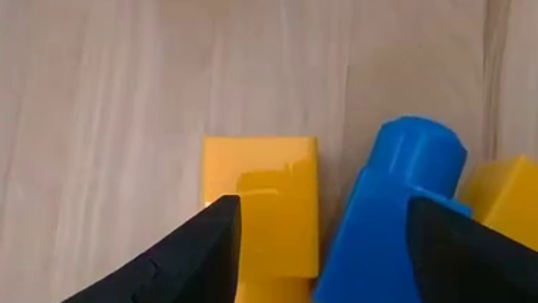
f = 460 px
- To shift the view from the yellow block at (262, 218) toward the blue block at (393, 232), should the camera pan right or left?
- right
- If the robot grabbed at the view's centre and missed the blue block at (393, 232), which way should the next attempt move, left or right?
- right
